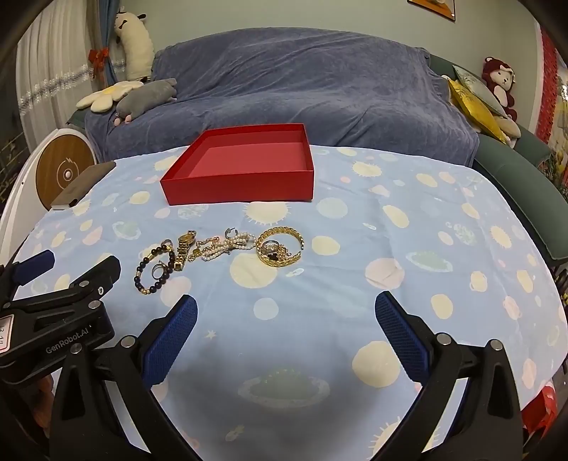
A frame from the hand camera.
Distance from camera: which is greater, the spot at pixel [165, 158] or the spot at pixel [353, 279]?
The spot at pixel [165, 158] is more distant.
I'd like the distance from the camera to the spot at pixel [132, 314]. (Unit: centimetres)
Looks like 19 cm.
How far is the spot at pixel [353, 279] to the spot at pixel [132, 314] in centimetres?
It comes to 25 cm.
